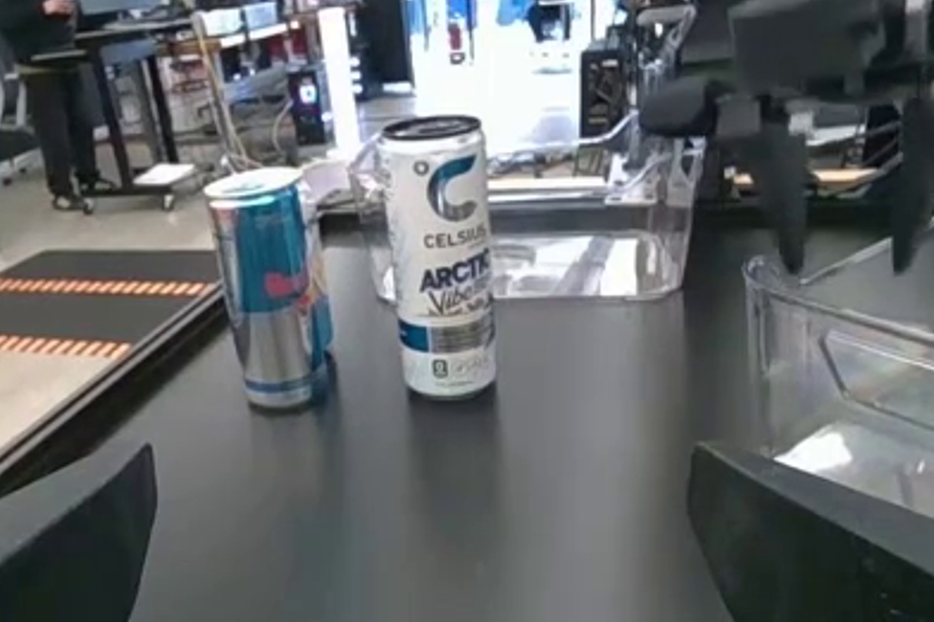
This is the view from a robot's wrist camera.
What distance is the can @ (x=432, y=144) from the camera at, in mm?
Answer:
406
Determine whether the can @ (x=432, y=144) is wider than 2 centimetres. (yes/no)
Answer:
Yes.
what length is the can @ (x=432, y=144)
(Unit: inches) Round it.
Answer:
6
